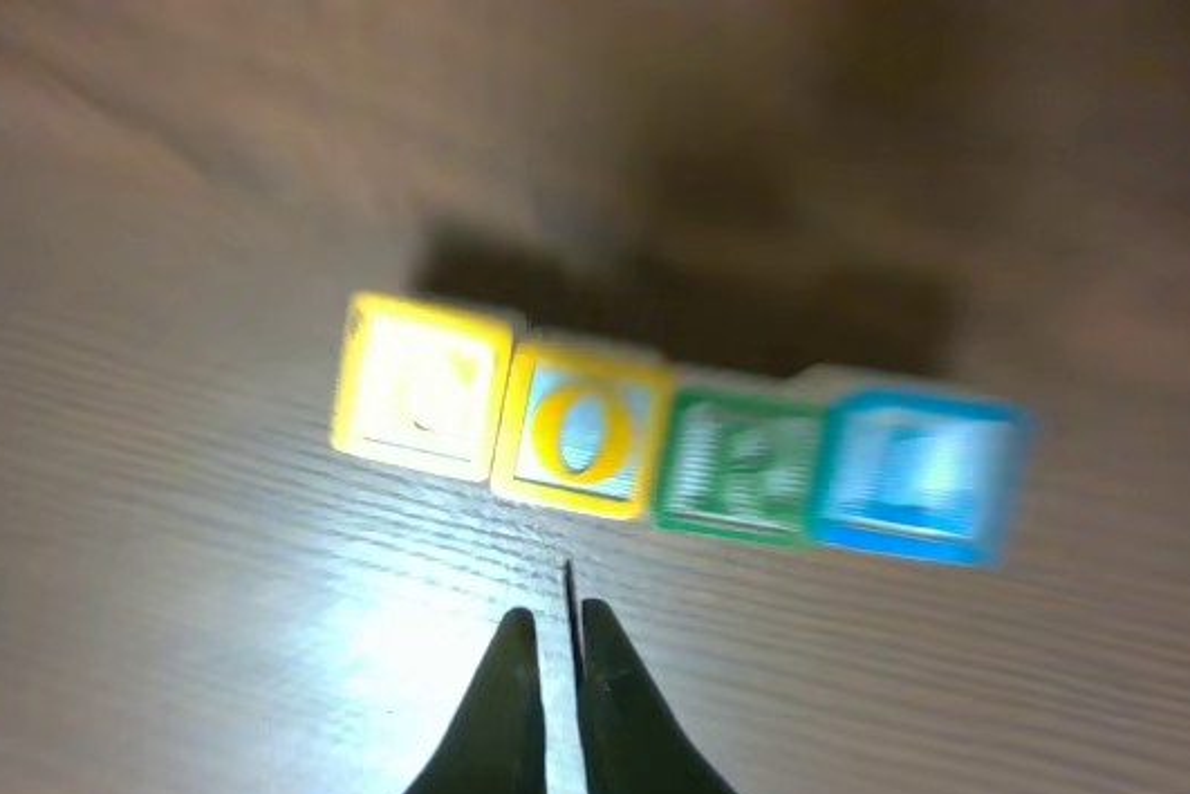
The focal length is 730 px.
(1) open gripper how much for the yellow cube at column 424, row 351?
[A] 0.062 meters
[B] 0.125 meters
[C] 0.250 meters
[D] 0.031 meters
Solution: [D]
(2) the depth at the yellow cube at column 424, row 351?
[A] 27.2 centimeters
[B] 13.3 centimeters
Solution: [B]
